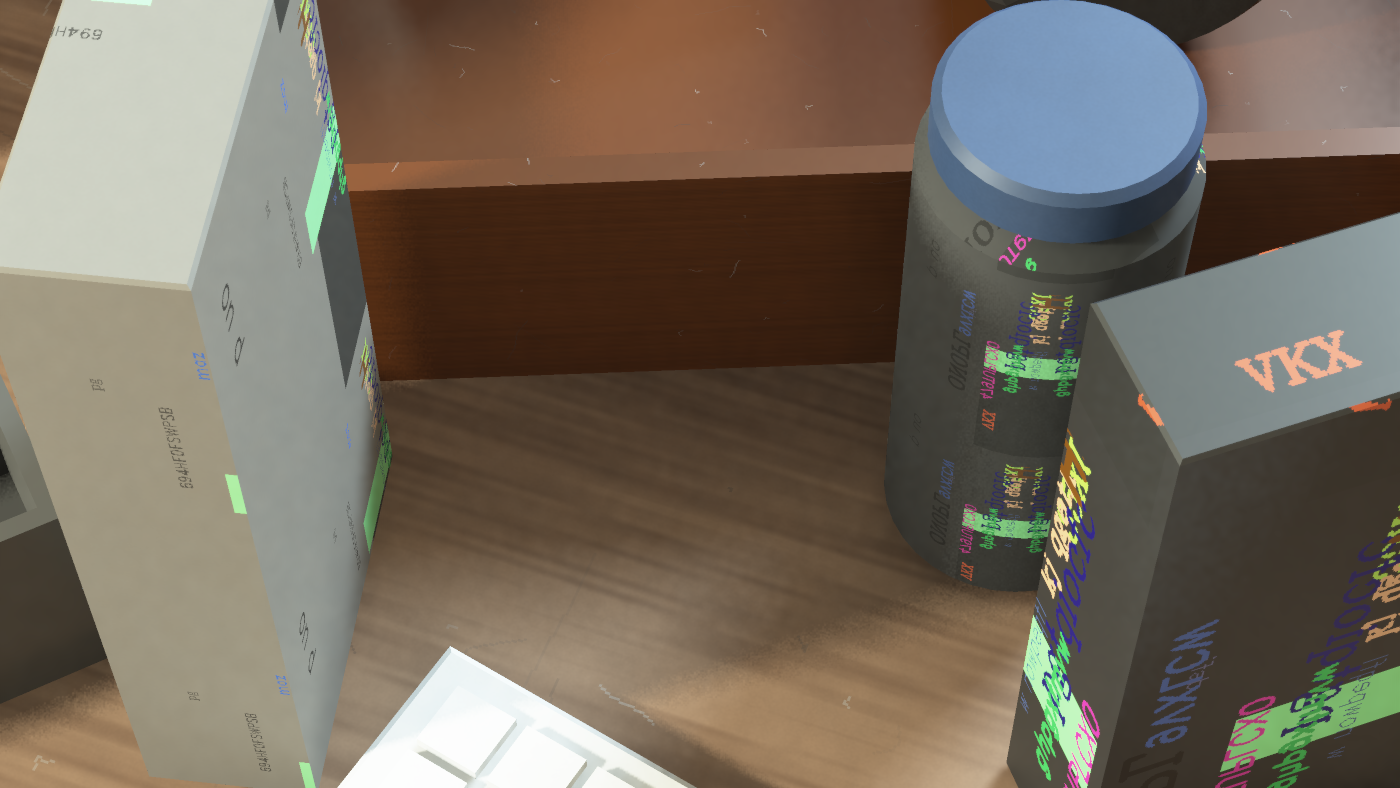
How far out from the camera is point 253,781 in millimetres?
634

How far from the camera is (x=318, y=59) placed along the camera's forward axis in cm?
56.3

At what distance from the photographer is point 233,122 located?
50.2 cm

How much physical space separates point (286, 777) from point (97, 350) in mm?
161

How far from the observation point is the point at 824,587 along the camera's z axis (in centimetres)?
66.8

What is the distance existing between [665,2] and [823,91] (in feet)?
0.176

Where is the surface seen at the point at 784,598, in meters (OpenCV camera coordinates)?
(0.020, 0.049, 0.666)

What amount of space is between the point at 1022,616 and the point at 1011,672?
0.051 ft

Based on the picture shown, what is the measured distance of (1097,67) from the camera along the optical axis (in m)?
0.565

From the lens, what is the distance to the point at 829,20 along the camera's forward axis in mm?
769

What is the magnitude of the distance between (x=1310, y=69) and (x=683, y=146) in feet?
0.563

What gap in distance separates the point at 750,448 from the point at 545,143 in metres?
0.110

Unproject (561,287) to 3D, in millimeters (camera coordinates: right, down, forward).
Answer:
(-33, -26, 675)

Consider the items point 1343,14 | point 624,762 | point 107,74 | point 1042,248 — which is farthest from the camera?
point 1343,14

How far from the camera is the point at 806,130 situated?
74.6 centimetres

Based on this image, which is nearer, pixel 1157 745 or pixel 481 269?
pixel 1157 745

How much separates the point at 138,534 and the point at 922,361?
0.173m

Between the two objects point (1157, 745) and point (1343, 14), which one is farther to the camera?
point (1343, 14)

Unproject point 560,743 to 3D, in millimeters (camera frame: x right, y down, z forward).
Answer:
(-31, 78, 628)

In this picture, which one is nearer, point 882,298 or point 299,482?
point 299,482

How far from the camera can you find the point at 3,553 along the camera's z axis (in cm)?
60.8

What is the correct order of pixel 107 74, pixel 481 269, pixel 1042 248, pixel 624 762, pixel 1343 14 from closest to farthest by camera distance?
pixel 107 74, pixel 1042 248, pixel 624 762, pixel 481 269, pixel 1343 14

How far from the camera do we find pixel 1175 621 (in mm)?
525
